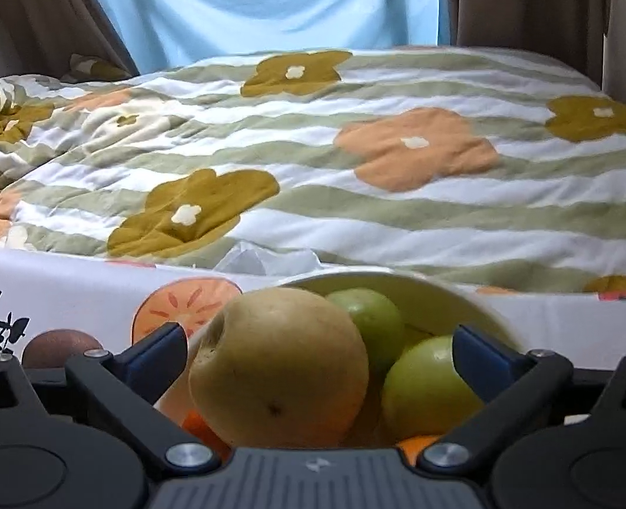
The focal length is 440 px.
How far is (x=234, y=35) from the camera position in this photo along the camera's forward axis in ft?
4.706

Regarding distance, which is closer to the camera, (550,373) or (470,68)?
(550,373)

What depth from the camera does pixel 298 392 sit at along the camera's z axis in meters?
0.148

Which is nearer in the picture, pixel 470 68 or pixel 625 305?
pixel 625 305

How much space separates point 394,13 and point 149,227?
1.121m

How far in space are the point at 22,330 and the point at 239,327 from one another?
10.50 inches

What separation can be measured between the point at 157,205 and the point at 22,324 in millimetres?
474

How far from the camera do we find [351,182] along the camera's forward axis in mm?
699

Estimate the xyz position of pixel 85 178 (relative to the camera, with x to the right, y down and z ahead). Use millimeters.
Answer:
(-518, -166, 891)

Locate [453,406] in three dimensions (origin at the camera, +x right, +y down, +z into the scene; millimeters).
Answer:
(60, 66, 174)

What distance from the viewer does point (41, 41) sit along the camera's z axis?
1.397m

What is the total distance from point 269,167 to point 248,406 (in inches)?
25.68

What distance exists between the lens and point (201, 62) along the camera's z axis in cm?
121.7

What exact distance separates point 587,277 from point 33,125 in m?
1.367

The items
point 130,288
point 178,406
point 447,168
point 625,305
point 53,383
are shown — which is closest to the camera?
point 53,383

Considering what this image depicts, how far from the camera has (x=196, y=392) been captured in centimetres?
16.0

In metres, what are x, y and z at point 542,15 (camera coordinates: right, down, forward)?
(0.701, -0.717, 1.057)

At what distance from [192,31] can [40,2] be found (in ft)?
2.272

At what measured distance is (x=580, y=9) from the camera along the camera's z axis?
3.238 ft

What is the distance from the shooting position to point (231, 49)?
1.474 m

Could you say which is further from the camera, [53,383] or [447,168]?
[447,168]

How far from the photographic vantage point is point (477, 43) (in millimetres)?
1181

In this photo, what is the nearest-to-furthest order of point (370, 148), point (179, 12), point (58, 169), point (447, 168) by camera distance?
point (447, 168) < point (370, 148) < point (58, 169) < point (179, 12)
